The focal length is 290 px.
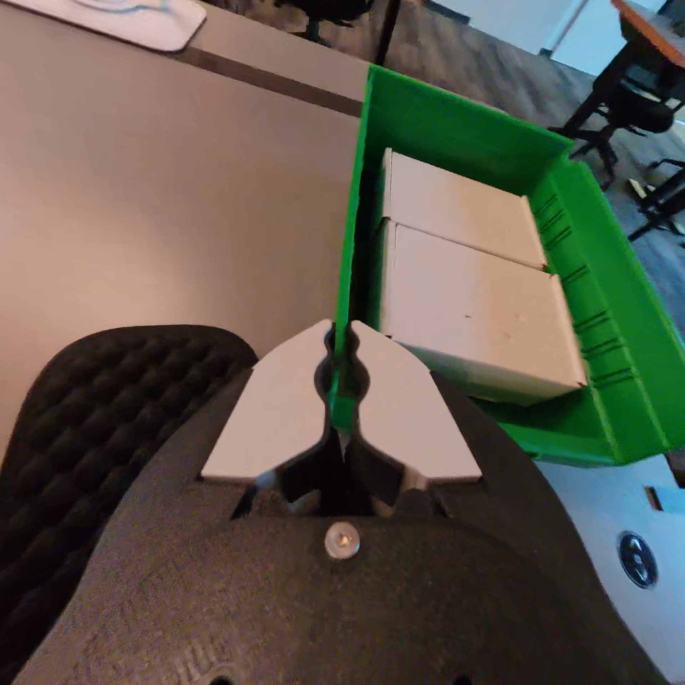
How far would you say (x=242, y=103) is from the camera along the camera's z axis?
35.0cm

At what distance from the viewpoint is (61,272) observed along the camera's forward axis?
0.20 m

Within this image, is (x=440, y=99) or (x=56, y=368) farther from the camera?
(x=440, y=99)

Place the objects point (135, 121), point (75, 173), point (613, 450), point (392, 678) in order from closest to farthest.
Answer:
point (392, 678) < point (613, 450) < point (75, 173) < point (135, 121)

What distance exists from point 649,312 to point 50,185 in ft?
1.49

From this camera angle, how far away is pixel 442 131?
279 mm

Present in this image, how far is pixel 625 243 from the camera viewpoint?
0.21 m

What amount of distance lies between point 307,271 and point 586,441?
0.791 feet

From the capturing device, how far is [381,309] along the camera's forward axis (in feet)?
0.62

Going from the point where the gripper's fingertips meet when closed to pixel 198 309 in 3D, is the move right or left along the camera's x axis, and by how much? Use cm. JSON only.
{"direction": "left", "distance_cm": 10.9}

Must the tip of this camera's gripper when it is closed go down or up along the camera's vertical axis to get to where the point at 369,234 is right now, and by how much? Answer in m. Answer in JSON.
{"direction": "up", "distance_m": 0.095}

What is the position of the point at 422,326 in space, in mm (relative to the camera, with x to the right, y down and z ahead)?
(52, -10, 186)

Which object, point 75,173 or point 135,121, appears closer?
point 75,173

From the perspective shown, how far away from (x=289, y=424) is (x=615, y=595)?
11.15 inches

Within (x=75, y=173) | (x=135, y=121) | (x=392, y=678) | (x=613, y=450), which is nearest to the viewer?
(x=392, y=678)

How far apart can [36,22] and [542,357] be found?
0.61 metres

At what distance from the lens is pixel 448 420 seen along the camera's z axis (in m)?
0.08

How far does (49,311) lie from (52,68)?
0.979 ft

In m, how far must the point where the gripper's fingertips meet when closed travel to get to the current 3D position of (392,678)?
0.12

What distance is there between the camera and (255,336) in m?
0.22

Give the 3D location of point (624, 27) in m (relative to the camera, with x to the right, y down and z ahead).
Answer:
(1.517, -1.693, 1.543)

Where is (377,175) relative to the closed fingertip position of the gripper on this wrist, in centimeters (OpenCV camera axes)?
(3.6, -15.8, 14.2)

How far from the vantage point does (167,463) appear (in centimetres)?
6.6

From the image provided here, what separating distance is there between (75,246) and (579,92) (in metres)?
4.95

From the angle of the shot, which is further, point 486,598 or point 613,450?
point 613,450

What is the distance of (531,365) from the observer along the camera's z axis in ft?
0.64

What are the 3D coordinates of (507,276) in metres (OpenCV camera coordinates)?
(0.132, -0.053, 0.230)
